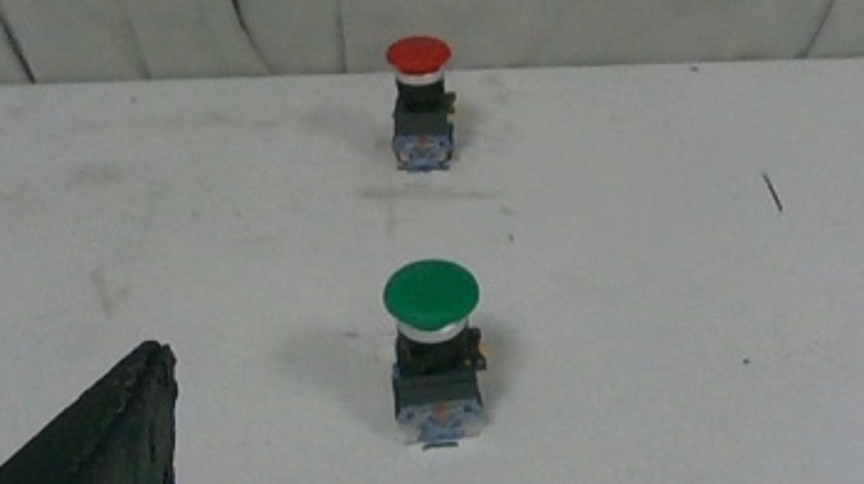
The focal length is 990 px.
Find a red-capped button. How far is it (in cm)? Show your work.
Position in the image: (420, 53)
Endpoints: (386, 56), (450, 56)
Apparent size = 450 − 386 = 64 px
Real size ≈ 3.7 cm
Distance = focal length × real size ÷ apparent size = 990 × 3.7 ÷ 64 = 57.2 cm
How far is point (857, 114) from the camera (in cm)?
64.6
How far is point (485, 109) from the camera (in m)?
0.664
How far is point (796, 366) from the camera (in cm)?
45.6
